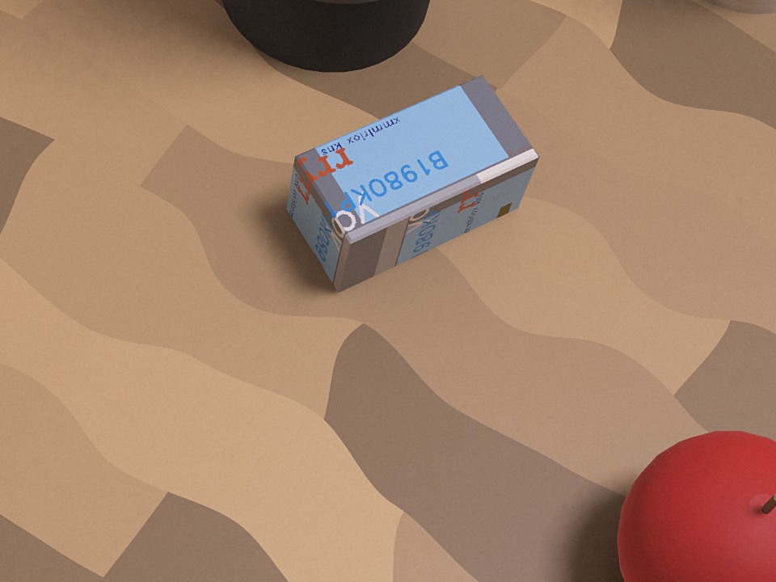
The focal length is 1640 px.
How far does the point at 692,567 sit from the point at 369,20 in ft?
0.695

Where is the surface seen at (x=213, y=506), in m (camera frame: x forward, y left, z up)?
(0.495, 0.053, -0.065)

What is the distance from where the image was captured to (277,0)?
1.776ft

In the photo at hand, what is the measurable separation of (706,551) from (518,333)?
0.112 meters

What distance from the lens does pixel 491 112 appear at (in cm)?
53.0

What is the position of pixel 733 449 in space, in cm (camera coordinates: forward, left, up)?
(46.6, -9.8, -4.5)

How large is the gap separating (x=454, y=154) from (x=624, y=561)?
0.454 feet

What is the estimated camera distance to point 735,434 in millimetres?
475

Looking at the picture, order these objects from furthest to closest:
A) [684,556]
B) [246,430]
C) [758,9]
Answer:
[758,9] > [246,430] > [684,556]

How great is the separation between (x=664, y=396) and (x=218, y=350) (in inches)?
5.69

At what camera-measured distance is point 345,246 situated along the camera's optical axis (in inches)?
19.98

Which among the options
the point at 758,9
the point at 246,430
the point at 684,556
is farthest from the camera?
the point at 758,9

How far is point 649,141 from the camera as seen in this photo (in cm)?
57.6

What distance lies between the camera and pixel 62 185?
1.762 ft

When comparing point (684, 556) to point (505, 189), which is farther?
point (505, 189)

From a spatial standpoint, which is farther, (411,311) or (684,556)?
(411,311)

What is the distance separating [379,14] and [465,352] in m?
0.116

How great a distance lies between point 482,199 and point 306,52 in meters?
0.084

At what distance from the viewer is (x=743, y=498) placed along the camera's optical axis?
0.454 m

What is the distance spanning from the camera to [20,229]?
528 millimetres

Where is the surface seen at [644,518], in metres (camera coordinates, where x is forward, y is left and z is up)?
(0.465, -0.073, -0.064)

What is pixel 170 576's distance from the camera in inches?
19.06
